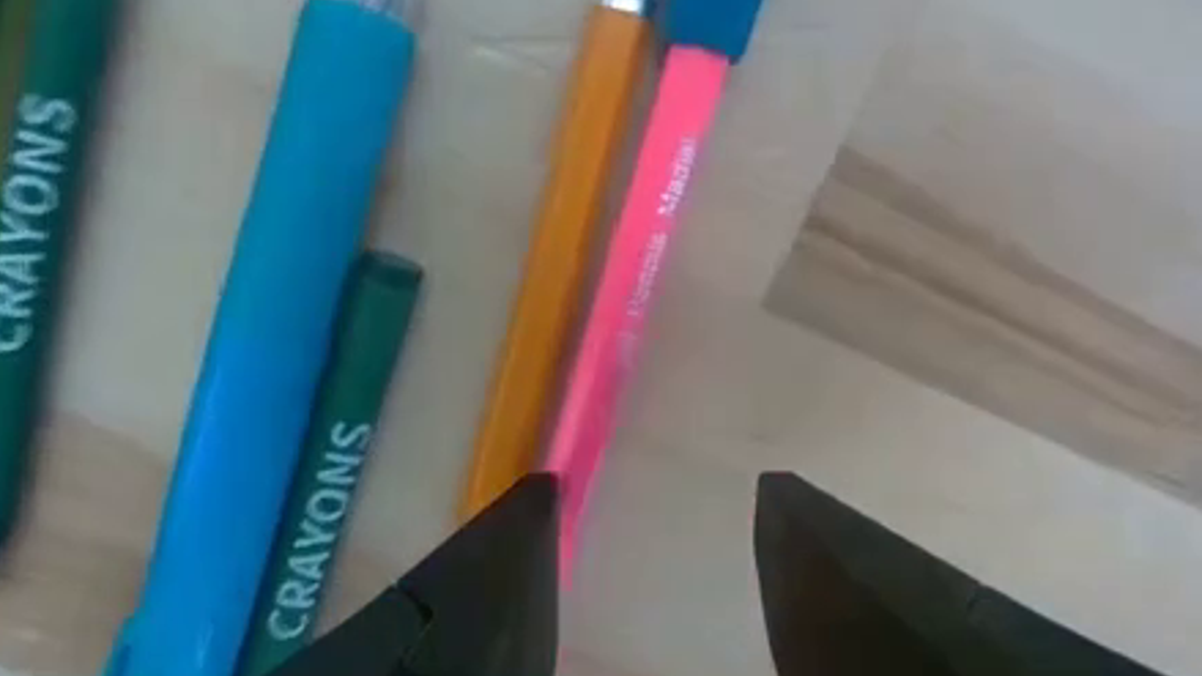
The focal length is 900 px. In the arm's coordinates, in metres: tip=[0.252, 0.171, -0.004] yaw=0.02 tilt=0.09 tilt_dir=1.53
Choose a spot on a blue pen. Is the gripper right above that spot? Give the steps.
Blue pen: pixel (349, 64)
Where the gripper would land: (650, 470)
Offset right in the image ≈ -0.037 m
Offset up in the image ≈ 0.052 m
Image right, in the arm's axes = (cos(yaw), sin(yaw)) = (cos(0.02), sin(0.02)) = (1.000, 0.020)
Image up, in the arm's axes = (-sin(yaw), cos(yaw)) = (-0.020, 1.000)
Move = offset right · image right + offset up · image up = -0.037 · (1.000, 0.020) + 0.052 · (-0.020, 1.000) = (-0.038, 0.051) m
Target = tip + move = (0.252, 0.171) + (-0.038, 0.051) = (0.214, 0.222) m
Distance to move = √((-0.038)² + 0.051²) = 0.064 m
Lined up (within 0.02 m)? 0.064 ≥ 0.02, so no
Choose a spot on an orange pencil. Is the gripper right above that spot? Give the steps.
Orange pencil: pixel (617, 31)
Where the gripper would land: (650, 470)
Offset right in the image ≈ -0.006 m
Offset up in the image ≈ 0.055 m
Image right, in the arm's axes = (cos(yaw), sin(yaw)) = (cos(0.02), sin(0.02)) = (1.000, 0.020)
Image up, in the arm's axes = (-sin(yaw), cos(yaw)) = (-0.020, 1.000)
Move = offset right · image right + offset up · image up = -0.006 · (1.000, 0.020) + 0.055 · (-0.020, 1.000) = (-0.007, 0.055) m
Target = tip + move = (0.252, 0.171) + (-0.007, 0.055) = (0.245, 0.226) m
Distance to move = √((-0.007)² + 0.055²) = 0.055 m
Lined up (within 0.02 m)? 0.055 ≥ 0.02, so no
